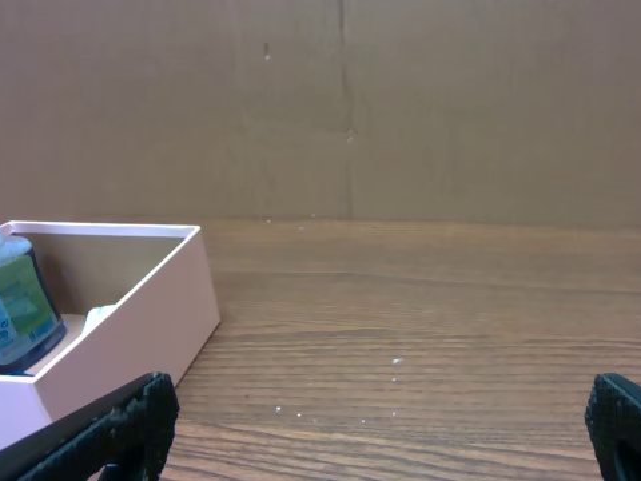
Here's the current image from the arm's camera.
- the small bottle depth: 34.9 cm
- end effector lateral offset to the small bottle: 29.9 cm to the left
